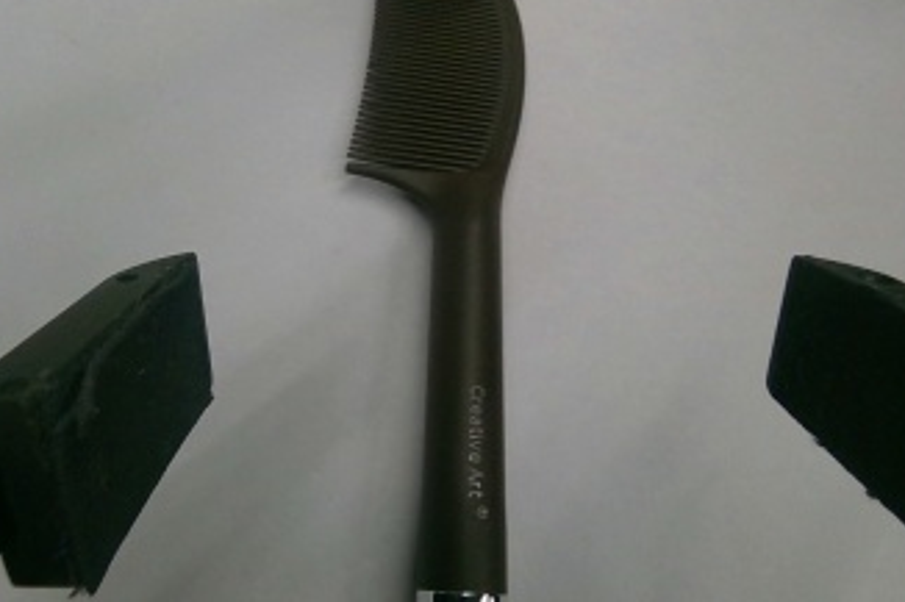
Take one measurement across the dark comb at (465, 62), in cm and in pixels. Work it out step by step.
Actual span: about 4.9 cm
Opposite edges: (372, 49), (521, 70)
Span in the image = sqrt((521 - 372)^2 + (70 - 49)^2) = 150 px
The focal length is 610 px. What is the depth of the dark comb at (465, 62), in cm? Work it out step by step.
Depth = focal length * actual span / span in the image = 610 * 4.9 / 150 = 19.9 cm
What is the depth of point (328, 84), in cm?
18.7
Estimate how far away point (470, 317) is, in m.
0.150
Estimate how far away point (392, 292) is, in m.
0.165
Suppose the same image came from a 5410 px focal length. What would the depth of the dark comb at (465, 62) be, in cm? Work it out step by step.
Depth = focal length * actual span / span in the image = 5410 * 4.9 / 150 = 176.7 cm
